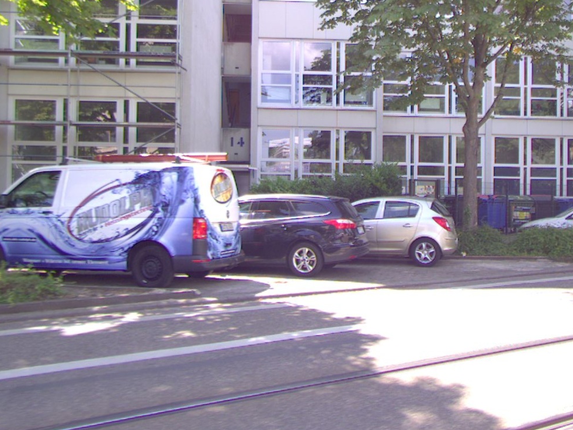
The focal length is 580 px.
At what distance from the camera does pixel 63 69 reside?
17836 mm

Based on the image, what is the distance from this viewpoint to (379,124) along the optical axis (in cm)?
2651

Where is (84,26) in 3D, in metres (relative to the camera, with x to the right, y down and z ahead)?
(-3.99, -3.60, 11.51)

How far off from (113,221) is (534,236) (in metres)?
9.84

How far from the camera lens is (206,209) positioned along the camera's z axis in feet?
29.9

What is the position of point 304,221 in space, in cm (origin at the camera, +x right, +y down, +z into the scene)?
(34, 11, 1076)

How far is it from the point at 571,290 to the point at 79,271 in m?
8.28

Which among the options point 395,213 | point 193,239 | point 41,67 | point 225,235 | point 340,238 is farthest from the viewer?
point 41,67

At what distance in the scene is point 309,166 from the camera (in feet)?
82.4

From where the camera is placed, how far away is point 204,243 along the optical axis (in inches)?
360

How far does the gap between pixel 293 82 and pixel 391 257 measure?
13733mm

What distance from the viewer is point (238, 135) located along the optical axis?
84.5ft

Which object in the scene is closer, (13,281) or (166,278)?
(13,281)

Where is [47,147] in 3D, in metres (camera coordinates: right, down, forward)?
(-8.55, -2.35, 21.25)

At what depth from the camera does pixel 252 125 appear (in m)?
24.9

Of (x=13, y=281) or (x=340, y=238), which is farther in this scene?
(x=340, y=238)

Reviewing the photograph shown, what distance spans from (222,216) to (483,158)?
20.2 m

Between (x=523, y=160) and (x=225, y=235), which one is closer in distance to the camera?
(x=225, y=235)

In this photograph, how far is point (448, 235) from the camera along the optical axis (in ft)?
40.2

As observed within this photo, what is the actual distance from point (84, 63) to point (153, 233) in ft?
35.8

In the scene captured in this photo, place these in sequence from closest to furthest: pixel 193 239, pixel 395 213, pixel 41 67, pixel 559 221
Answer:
pixel 193 239 → pixel 395 213 → pixel 559 221 → pixel 41 67

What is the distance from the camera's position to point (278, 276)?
1004cm

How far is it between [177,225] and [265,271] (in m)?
2.36
